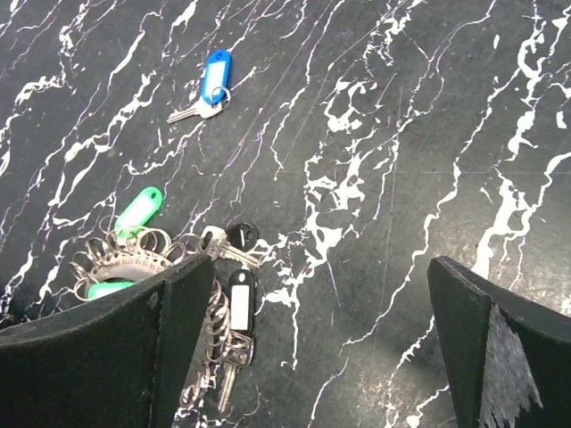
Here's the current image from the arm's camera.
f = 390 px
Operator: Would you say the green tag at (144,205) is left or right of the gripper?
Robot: Pretty sure it's left.
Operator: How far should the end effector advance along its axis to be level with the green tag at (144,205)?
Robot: Still 5.0 inches.
